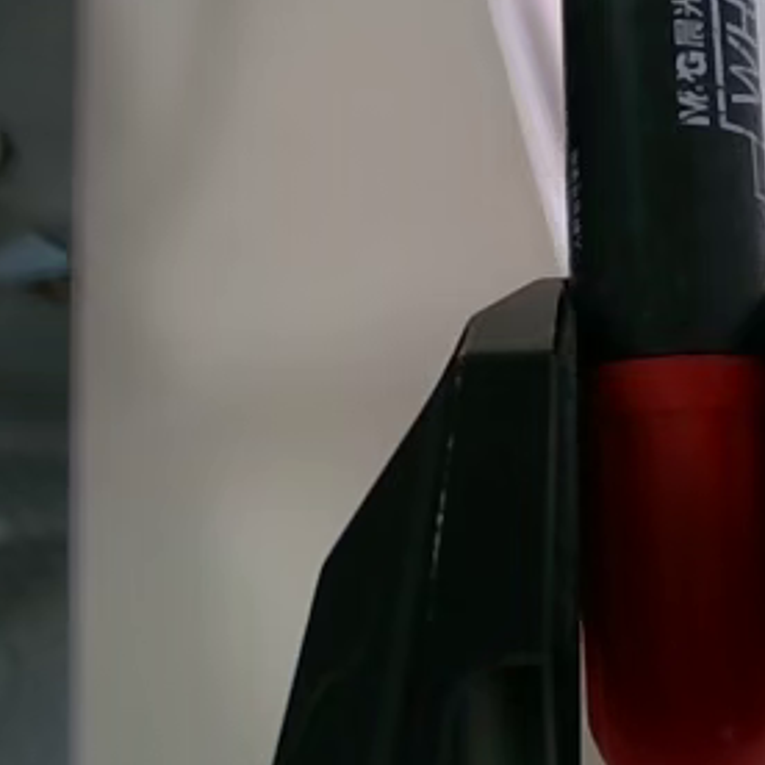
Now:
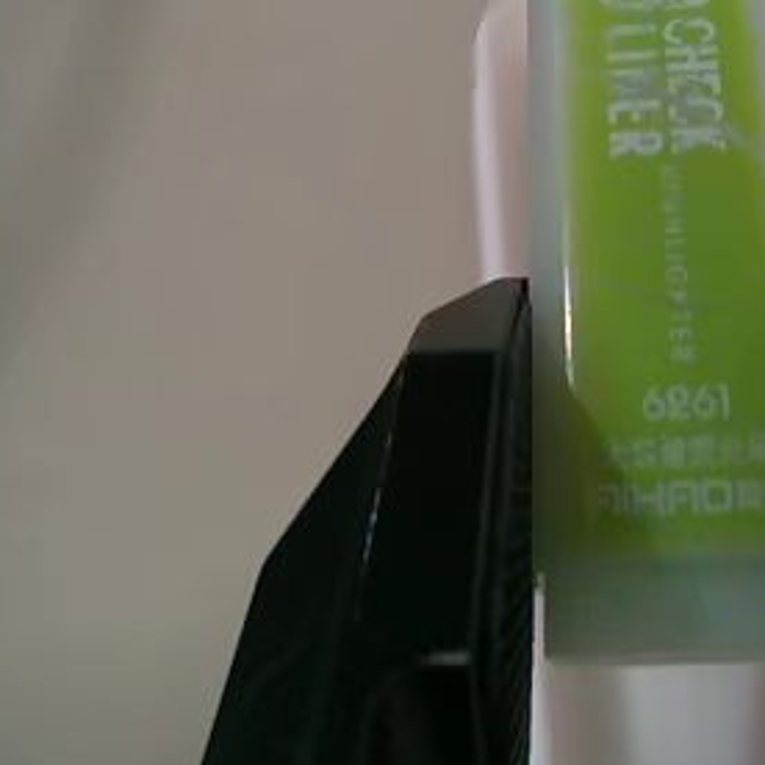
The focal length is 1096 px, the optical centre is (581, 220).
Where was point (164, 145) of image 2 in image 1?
[287, 66]
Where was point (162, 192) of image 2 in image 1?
[293, 98]
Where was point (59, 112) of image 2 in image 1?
[200, 47]
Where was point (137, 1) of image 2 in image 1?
out of view
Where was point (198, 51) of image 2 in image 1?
out of view
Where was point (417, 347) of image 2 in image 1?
on the gripper
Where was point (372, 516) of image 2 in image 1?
on the gripper
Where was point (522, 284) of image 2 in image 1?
on the gripper
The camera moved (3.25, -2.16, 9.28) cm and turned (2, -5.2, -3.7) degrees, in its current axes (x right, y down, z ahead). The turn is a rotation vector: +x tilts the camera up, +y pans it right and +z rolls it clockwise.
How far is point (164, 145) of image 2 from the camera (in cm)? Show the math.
In image 1: (287, 66)
Lens distortion: small
Corrected for the turn = (287, 66) rotated by (-2, 5.2, 3.7) degrees = (401, 92)
Parallax in x = 401 - 164 = 237 px
Pixels from centre = 401 - 581 = -180 px
Depth = (focal length * move right - pixels from centre * move ahead) / parallax = (1096 * 3.25 - (-180) * 9.28) / 237 = (3562 - (-1670.4)) / 237 = 5232.4 / 237 = 22.1 cm
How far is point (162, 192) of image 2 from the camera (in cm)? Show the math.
In image 1: (293, 98)
Lens distortion: small
Corrected for the turn = (293, 98) rotated by (-2, 5.2, 3.7) degrees = (405, 124)
Parallax in x = 405 - 162 = 243 px
Pixels from centre = 405 - 581 = -176 px
Depth = (focal length * move right - pixels from centre * move ahead) / parallax = (1096 * 3.25 - (-176) * 9.28) / 243 = (3562 - (-1633.28)) / 243 = 5195.28 / 243 = 21.4 cm
